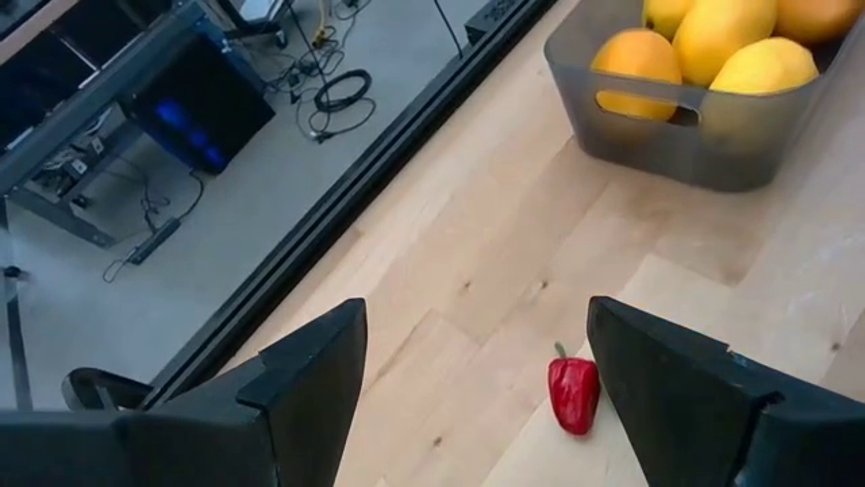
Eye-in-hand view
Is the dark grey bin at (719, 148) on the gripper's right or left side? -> The dark grey bin at (719, 148)? right.
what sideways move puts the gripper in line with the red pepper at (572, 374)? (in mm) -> Best guess: 56 mm to the right.
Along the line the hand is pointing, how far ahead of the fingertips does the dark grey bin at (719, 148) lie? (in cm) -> 14.0 cm.
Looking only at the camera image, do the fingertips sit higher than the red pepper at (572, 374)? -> Yep.
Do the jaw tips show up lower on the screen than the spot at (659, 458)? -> Nope.
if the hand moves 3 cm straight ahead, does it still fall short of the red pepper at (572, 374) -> Yep
